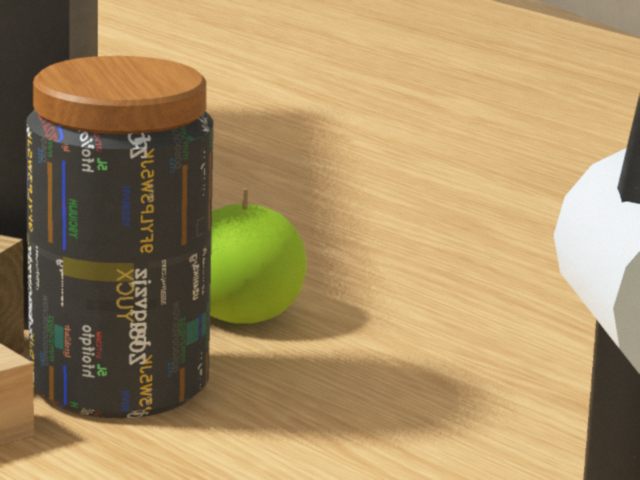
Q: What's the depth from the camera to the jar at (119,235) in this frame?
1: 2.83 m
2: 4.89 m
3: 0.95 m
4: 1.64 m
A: 3
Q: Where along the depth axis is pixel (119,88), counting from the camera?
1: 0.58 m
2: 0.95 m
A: 2
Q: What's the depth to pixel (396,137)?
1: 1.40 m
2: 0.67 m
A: 1
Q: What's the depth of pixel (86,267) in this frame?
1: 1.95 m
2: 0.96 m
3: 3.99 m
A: 2
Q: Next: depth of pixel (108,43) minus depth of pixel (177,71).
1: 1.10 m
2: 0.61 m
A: 2
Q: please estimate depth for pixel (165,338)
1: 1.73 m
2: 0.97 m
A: 2
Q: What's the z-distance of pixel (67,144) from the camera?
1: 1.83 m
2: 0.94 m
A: 2
